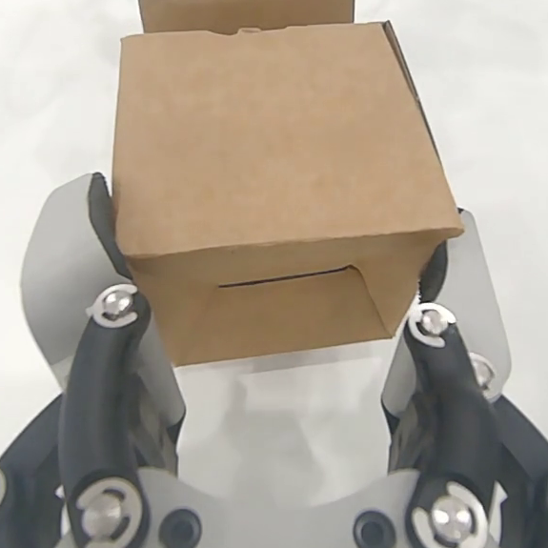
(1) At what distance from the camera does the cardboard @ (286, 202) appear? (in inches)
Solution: 4.0 in
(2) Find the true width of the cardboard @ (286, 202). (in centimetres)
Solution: 7.6 cm
